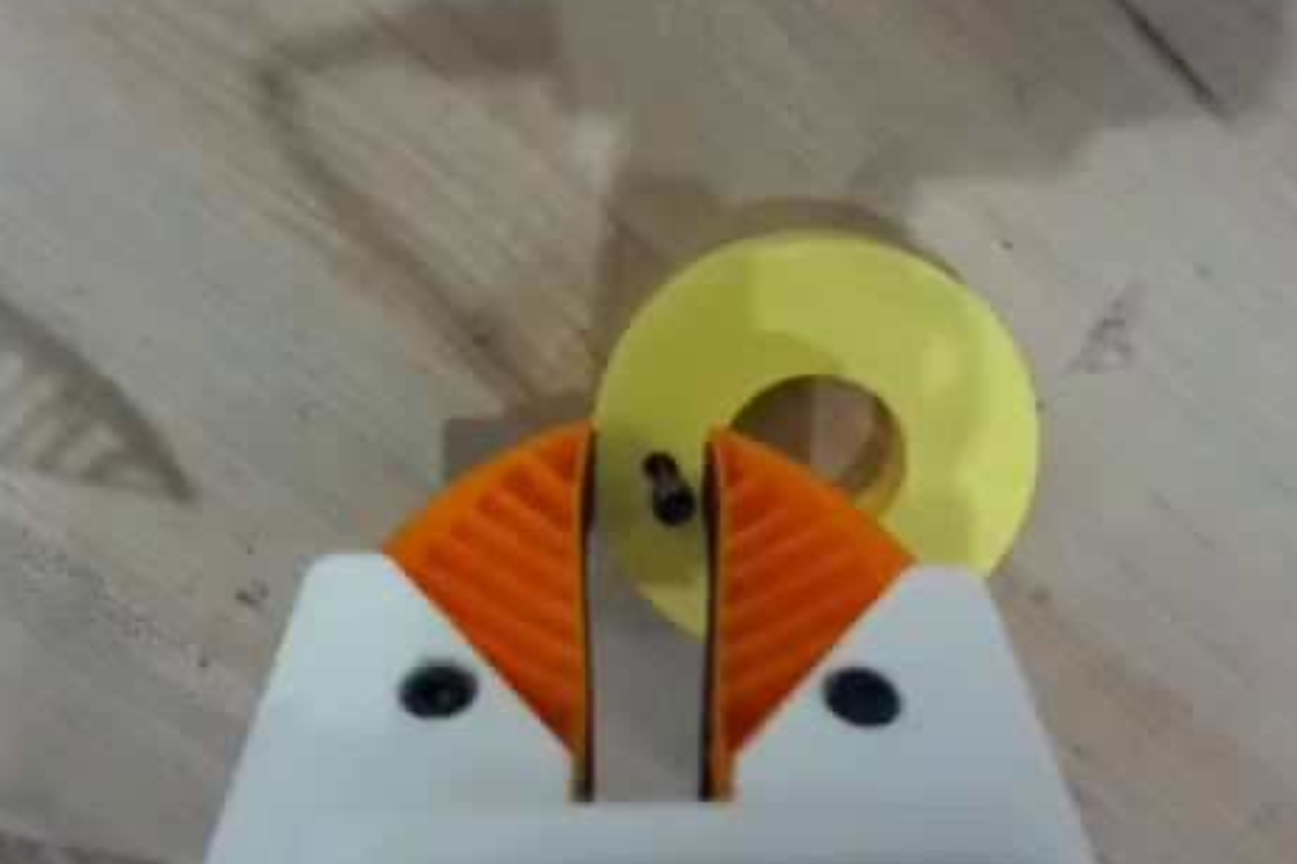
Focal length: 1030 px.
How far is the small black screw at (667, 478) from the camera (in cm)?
18.9
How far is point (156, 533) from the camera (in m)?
0.229
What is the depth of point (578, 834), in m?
0.111
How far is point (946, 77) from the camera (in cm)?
20.1
